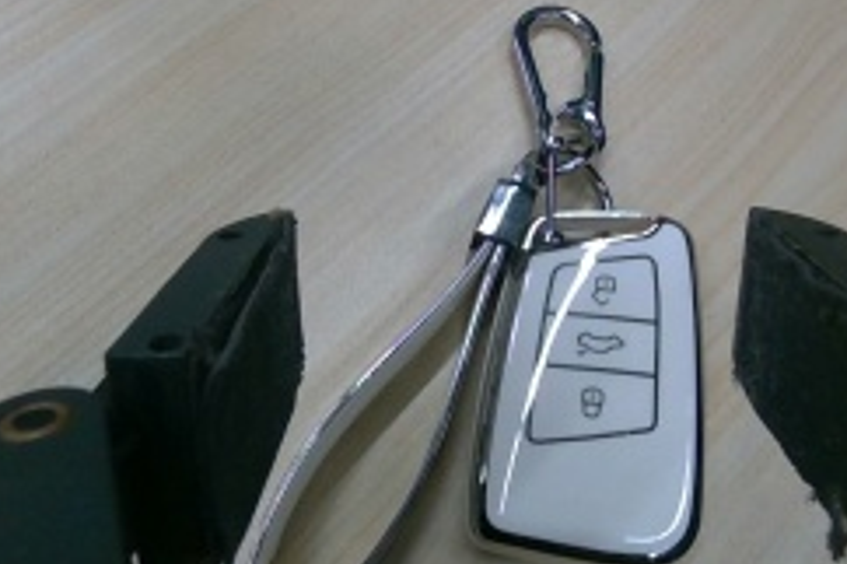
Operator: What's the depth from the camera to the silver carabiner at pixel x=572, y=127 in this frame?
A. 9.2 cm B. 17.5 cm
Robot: B.
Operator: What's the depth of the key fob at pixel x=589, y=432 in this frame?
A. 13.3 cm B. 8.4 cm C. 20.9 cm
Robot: A.
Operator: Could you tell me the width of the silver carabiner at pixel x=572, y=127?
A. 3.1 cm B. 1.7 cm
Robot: B.
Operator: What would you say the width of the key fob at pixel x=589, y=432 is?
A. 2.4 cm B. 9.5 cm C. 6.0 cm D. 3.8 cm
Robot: D.
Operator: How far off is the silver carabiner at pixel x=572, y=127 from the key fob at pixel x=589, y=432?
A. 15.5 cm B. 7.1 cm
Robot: B.
